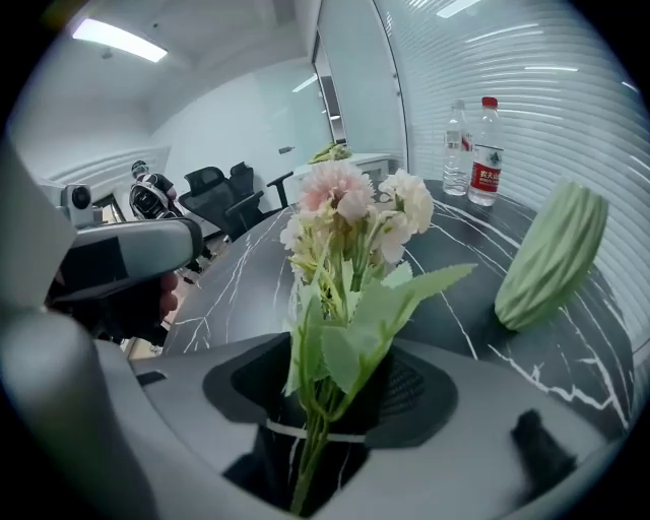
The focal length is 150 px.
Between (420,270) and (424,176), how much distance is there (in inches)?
28.77

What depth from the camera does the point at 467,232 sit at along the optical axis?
0.637 ft

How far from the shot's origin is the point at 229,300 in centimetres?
19.3

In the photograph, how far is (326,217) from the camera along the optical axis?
103mm

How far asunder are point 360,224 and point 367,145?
4.405ft

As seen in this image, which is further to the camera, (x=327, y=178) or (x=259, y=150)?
(x=259, y=150)

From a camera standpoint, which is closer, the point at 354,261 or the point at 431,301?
the point at 354,261

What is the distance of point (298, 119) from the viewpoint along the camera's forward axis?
1909 millimetres

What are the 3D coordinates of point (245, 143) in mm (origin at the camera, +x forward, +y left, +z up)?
(1996, 1362, 1899)

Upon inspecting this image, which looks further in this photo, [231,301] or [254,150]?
[254,150]

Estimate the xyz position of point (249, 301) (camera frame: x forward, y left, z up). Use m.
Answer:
(0.184, 0.103, -0.055)

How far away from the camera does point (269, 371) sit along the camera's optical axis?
67 millimetres

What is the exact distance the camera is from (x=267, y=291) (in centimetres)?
19.1

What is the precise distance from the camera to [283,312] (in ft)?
0.527

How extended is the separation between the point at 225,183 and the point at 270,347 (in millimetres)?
1513

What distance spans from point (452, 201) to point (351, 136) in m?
1.471

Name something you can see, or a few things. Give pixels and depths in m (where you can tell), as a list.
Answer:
- vase (554, 254)
- flowers (345, 223): 0.102 m

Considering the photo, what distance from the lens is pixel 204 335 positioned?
15.0 cm
